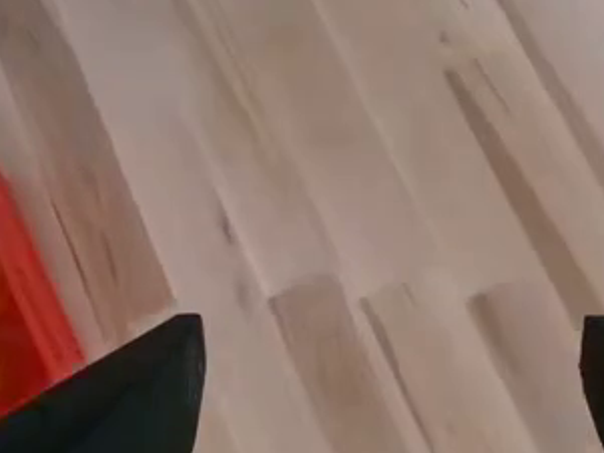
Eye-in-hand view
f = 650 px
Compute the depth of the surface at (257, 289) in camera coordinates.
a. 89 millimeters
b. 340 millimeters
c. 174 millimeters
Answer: b
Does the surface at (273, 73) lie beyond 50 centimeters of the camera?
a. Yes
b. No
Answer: b
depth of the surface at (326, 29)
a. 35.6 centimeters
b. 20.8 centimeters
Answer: a
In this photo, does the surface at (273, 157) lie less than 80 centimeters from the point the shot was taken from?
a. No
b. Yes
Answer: b
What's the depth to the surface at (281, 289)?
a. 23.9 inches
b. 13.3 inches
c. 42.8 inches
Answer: b
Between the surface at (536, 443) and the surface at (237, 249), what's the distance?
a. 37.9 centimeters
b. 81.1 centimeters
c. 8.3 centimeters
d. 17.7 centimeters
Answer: d
